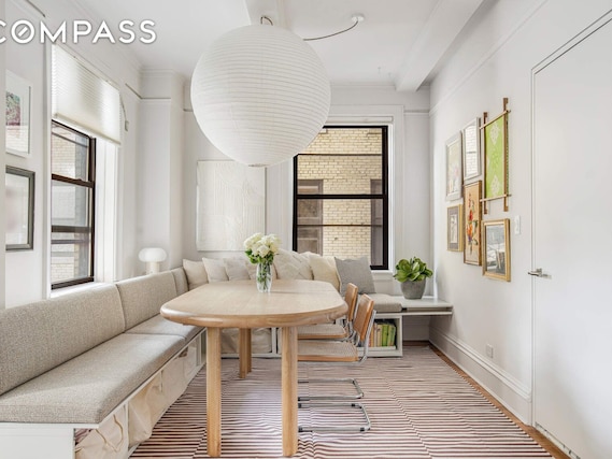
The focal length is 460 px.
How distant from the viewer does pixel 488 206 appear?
140 inches

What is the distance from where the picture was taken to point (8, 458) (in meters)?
1.96

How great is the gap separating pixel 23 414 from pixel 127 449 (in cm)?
70

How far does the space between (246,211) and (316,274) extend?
1.08 metres

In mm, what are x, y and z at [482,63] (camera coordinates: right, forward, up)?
(1401, 3652, 1316)

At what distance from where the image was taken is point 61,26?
327cm

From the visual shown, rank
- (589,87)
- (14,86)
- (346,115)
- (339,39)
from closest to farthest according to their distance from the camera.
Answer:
(589,87)
(14,86)
(339,39)
(346,115)

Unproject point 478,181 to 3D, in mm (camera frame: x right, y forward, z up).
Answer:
(1394, 3726, 392)

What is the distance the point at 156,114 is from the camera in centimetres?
482

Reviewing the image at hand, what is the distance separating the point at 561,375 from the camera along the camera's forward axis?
8.30 feet

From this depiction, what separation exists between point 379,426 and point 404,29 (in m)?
3.12

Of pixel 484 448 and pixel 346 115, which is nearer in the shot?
pixel 484 448

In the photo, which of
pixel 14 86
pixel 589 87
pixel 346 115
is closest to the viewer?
pixel 589 87

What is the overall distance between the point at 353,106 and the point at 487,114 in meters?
2.04

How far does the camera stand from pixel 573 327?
7.96 ft

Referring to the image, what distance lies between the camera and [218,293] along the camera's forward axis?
321 cm

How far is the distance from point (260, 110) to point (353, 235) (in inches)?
127

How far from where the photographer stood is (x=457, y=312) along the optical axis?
4355 millimetres

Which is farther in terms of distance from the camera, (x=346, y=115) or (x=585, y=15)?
(x=346, y=115)

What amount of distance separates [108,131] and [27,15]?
49.0 inches

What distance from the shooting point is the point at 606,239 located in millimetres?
2156

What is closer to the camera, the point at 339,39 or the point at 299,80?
the point at 299,80

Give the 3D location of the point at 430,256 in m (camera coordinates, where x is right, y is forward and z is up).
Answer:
(1.43, 5.29, -0.31)
